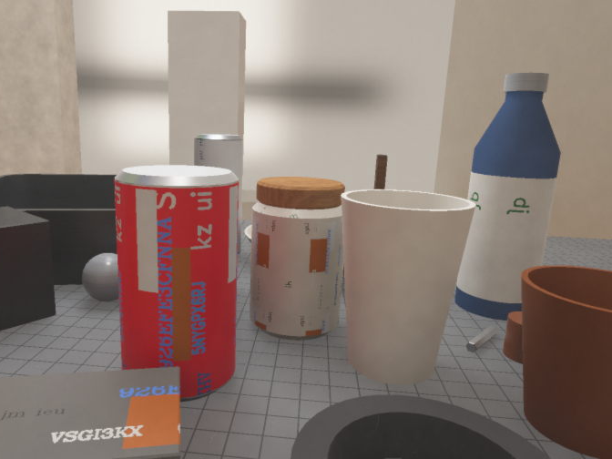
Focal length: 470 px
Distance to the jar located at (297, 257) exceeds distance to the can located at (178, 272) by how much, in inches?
Approx. 3.3in
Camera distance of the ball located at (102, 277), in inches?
Approx. 14.1in
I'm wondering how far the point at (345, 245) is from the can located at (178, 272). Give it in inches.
Approx. 4.1in
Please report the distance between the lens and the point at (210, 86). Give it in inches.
Approx. 103.8in
